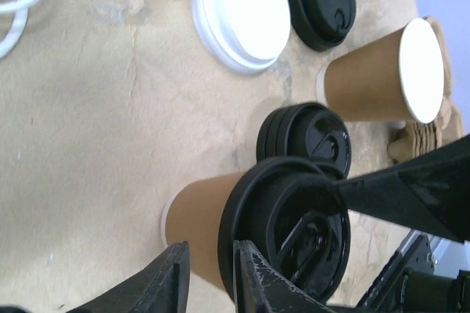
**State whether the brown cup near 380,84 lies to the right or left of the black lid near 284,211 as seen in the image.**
right

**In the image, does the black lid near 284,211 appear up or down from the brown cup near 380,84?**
down

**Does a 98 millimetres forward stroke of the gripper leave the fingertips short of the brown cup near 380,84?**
Yep.

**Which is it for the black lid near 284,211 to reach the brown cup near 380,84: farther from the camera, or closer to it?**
farther

